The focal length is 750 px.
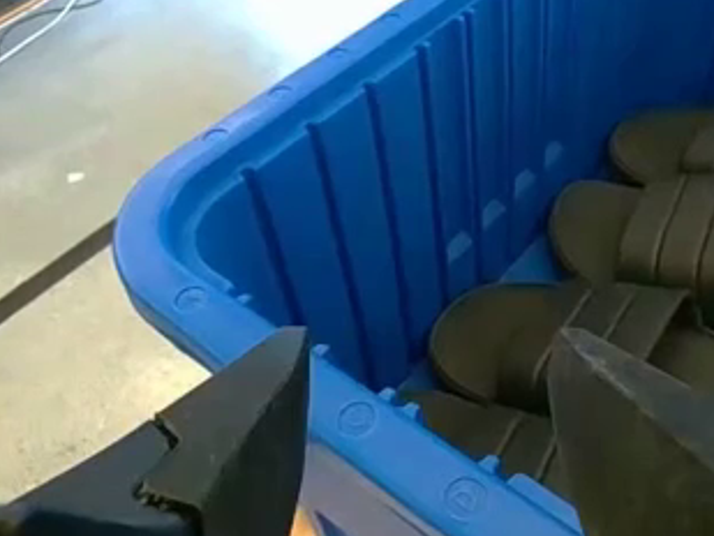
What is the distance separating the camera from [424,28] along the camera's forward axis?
31.2 centimetres

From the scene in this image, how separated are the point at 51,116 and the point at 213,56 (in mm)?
537

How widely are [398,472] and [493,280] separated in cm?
28.4

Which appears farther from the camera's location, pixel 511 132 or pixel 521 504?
pixel 511 132

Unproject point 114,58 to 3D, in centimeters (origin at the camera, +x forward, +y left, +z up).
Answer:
(248.7, 81.6, 70.4)

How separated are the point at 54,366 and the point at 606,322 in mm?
1434

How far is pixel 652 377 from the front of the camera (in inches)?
3.39

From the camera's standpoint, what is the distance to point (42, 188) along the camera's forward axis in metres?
2.021

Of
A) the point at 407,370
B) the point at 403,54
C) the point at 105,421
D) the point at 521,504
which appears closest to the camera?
the point at 521,504

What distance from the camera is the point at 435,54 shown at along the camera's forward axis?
0.319 metres

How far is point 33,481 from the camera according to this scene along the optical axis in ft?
4.496

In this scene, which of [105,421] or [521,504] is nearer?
[521,504]

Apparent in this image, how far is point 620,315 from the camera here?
1.136 feet

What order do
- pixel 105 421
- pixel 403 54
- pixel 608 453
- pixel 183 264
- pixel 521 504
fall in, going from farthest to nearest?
1. pixel 105 421
2. pixel 403 54
3. pixel 183 264
4. pixel 521 504
5. pixel 608 453

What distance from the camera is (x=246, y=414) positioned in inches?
2.97

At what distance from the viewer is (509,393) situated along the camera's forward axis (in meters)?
0.351

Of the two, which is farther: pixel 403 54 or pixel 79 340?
pixel 79 340

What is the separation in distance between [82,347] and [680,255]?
1.426m

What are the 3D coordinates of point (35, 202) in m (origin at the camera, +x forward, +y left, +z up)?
(1.983, 0.853, 0.176)

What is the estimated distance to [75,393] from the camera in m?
1.501

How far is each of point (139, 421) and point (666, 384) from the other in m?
1.447

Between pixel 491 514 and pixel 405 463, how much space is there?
2.2 centimetres

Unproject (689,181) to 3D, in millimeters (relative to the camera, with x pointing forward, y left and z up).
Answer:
(417, -188, 49)
